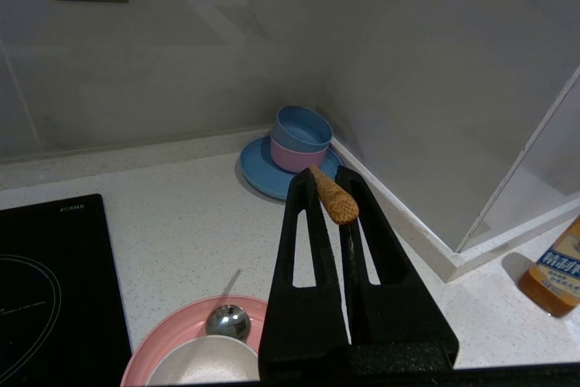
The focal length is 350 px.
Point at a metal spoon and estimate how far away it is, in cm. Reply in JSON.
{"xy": [229, 323], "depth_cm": 39.7}
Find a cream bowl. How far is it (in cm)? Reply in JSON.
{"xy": [203, 365], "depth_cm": 36.7}
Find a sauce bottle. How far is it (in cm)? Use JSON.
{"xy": [579, 258], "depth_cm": 45.1}
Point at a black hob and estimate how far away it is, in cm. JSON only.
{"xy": [26, 290], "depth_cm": 40.7}
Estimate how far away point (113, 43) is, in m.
0.512
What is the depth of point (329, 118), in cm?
73.4
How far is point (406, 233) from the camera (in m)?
0.571
